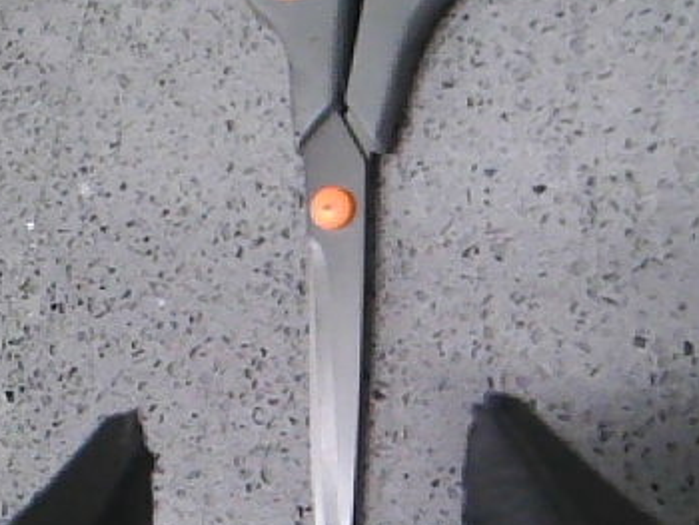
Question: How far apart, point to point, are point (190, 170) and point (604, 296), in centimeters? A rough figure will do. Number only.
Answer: 11

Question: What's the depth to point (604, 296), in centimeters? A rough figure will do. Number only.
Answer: 21

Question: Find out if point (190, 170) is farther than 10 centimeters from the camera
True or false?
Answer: true

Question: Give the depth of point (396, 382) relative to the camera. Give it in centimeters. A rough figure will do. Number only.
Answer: 22

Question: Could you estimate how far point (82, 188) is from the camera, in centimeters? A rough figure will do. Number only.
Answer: 26

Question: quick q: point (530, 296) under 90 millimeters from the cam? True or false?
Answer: false

